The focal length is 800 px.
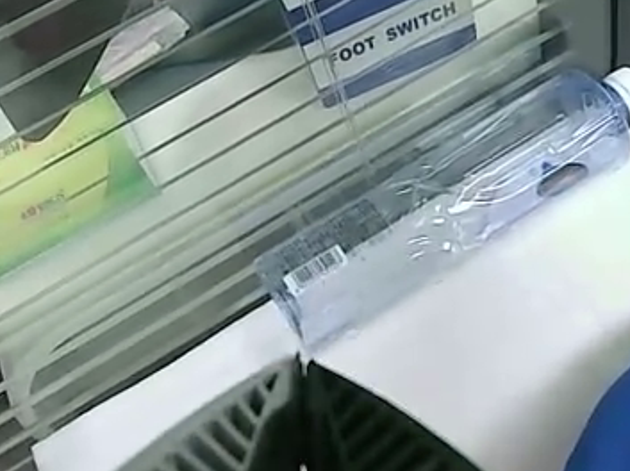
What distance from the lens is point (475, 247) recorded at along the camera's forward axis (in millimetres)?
435

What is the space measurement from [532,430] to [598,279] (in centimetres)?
8.9

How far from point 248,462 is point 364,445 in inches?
0.63

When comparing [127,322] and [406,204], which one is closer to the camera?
[406,204]

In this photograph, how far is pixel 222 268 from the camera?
1.577ft

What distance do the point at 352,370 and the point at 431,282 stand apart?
0.063 m

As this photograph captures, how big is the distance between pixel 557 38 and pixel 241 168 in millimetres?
210

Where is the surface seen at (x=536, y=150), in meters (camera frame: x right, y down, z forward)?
(0.120, -0.046, 0.432)

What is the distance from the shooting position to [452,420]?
0.387 metres

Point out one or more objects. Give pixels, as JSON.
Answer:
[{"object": "window blinds", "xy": [49, 70]}]

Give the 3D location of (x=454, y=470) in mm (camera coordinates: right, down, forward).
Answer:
(17, 29, 100)

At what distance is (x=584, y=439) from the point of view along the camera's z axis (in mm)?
315

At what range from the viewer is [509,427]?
377mm

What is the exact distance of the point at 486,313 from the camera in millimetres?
416

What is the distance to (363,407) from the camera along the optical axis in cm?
11.6

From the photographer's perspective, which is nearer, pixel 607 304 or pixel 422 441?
pixel 422 441

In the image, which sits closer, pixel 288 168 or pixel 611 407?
pixel 611 407

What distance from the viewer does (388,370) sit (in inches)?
16.23
